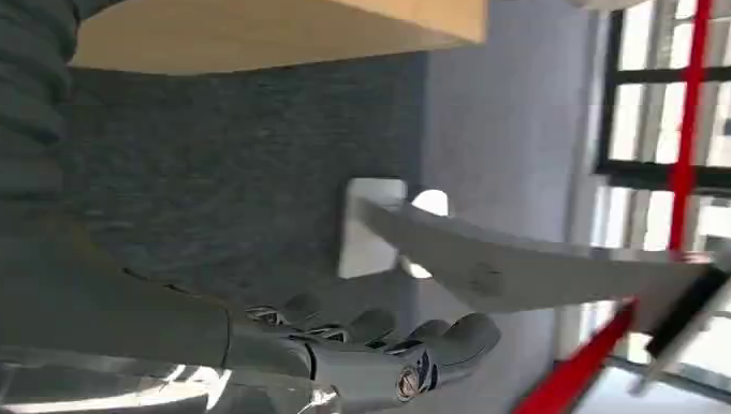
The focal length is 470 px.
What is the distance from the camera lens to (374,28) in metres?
0.479

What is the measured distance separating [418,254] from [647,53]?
96.12 inches

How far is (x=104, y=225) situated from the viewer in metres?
0.967

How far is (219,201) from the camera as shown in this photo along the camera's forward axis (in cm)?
113.1

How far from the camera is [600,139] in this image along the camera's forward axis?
10.040 feet

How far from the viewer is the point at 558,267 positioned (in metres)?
1.067

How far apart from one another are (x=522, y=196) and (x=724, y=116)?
143.2cm

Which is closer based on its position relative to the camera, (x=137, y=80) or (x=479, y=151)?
(x=137, y=80)

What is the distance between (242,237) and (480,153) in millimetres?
1162

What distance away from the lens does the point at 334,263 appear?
1.443 m

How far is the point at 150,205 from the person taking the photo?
101.9 cm

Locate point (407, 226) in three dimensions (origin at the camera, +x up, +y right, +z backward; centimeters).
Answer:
(-6.0, 12.6, -139.3)

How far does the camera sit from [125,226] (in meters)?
0.991

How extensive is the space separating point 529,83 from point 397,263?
1.175 metres

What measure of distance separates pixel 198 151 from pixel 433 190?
0.942 meters

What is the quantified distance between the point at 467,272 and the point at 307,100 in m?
0.638

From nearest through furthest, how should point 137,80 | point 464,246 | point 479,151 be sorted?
point 137,80, point 464,246, point 479,151

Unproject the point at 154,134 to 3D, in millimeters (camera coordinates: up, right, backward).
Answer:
(154, -450, -997)

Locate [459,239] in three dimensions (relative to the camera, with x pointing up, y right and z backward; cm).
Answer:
(-9.0, 25.8, -125.9)

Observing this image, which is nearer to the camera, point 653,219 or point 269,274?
point 269,274

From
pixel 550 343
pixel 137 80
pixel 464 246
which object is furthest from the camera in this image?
pixel 550 343

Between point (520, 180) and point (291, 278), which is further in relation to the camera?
point (520, 180)

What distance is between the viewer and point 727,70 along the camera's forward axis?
2.611 meters
